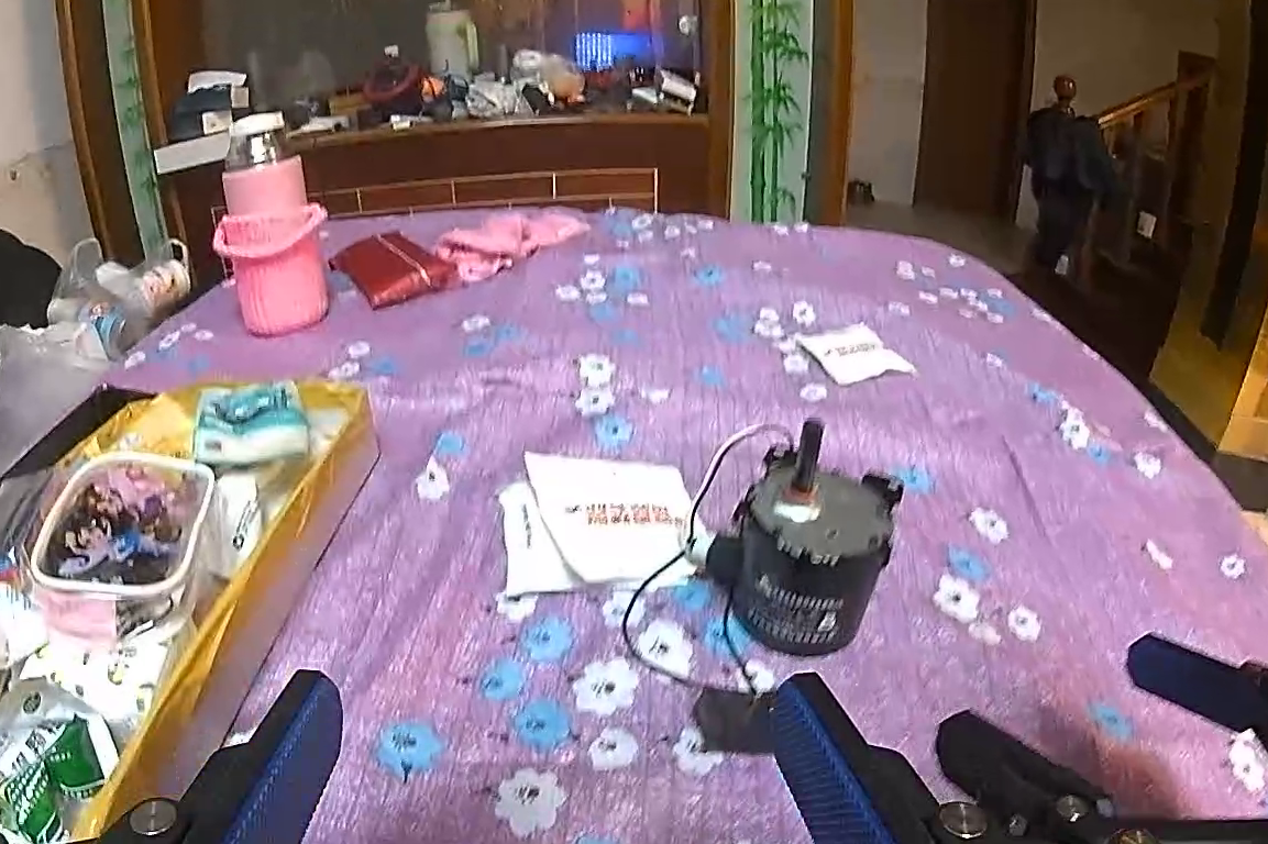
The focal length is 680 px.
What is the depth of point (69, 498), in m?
0.23
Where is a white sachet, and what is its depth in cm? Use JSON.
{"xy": [853, 353], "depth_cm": 45.1}
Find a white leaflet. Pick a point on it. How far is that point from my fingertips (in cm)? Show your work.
Where the fingertips would meet: at (554, 673), depth ≈ 13.1 cm
White leaflet: at (597, 519), depth ≈ 29.0 cm
Forward = object depth - fingertip depth = 29.0 - 13.1 = 15.9 cm
Right of the fingertips ≈ 1.8 cm
Down from the fingertips ≈ -2.5 cm
Total distance = √(forward² + right² + down²) = √(15.9² + 1.8² + (-2.5)²) = 16.2 cm
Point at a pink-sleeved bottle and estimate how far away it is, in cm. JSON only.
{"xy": [267, 254], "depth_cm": 47.4}
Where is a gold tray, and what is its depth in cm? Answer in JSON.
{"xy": [330, 496], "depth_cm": 30.5}
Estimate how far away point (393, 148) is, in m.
1.17
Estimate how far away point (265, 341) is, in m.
0.51
